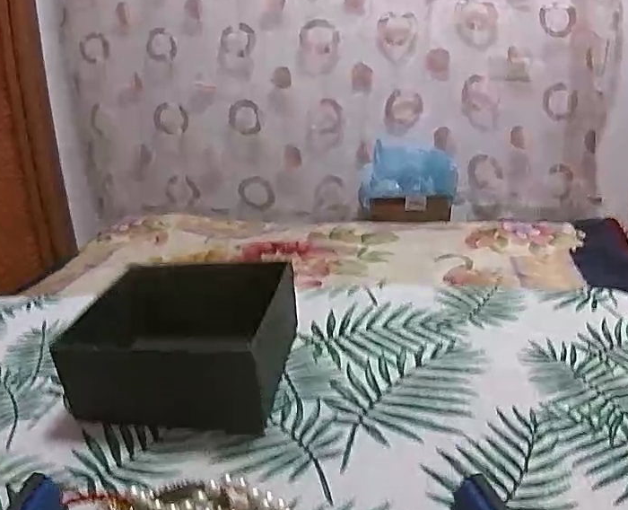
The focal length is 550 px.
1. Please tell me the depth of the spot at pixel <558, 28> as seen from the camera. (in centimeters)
188.8 cm
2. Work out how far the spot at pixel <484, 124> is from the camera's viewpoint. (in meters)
2.089 m
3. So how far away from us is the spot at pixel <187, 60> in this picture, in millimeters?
2145 mm
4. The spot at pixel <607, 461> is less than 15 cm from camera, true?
No
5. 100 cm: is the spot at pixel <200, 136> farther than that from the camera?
Yes
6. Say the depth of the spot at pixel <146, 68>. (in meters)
2.168 m
